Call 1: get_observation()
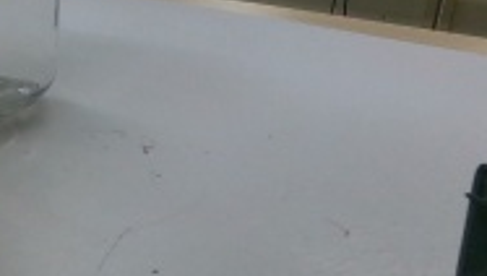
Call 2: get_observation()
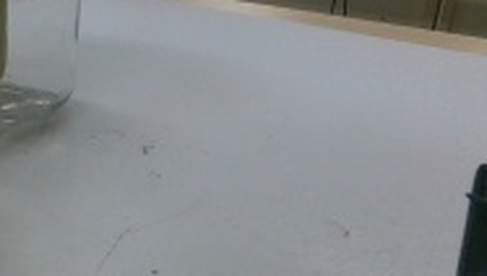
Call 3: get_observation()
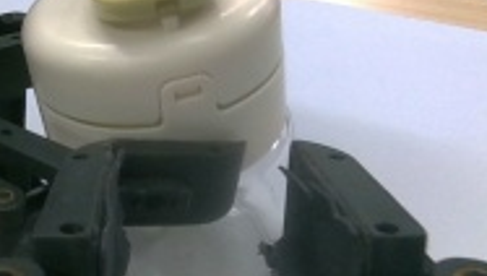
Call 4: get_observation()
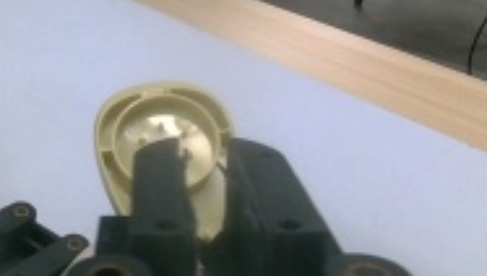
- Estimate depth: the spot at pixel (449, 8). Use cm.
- 175.7 cm
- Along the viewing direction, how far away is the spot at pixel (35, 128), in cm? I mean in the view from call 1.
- 28.5 cm
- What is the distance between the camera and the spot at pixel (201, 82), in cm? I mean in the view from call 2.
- 34.8 cm
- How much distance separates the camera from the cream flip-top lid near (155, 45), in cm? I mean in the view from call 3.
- 14.2 cm
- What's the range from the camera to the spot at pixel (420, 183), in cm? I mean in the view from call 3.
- 26.4 cm
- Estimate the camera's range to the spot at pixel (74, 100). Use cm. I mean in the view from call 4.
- 36.1 cm
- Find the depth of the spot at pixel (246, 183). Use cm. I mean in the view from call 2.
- 25.4 cm
